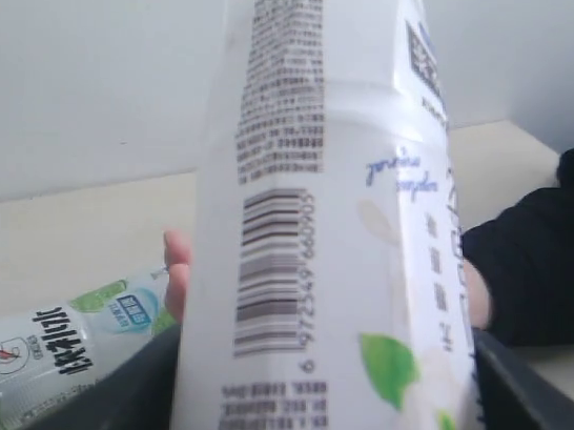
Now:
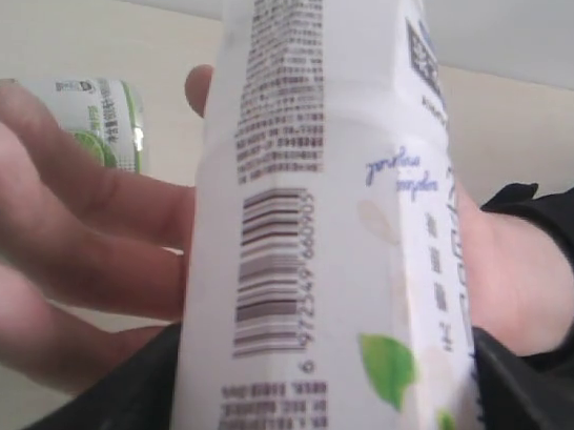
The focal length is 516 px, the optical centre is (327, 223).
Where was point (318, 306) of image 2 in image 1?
moved
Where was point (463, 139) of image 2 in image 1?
hidden
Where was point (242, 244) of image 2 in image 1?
moved
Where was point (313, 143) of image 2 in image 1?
moved
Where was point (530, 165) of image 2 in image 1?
[476, 199]
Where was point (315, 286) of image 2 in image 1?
moved
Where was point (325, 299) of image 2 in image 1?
moved
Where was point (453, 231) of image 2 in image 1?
moved
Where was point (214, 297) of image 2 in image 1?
moved
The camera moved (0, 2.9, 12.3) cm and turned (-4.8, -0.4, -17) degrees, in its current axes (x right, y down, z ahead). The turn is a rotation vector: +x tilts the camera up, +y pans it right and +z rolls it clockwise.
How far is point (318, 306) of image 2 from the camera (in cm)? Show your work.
In image 1: it moved, so can't triangulate
Depth by eye ≈ 8.5 cm
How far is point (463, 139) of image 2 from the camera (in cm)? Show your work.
In image 1: hidden, so can't triangulate
Depth by eye ≈ 46.1 cm
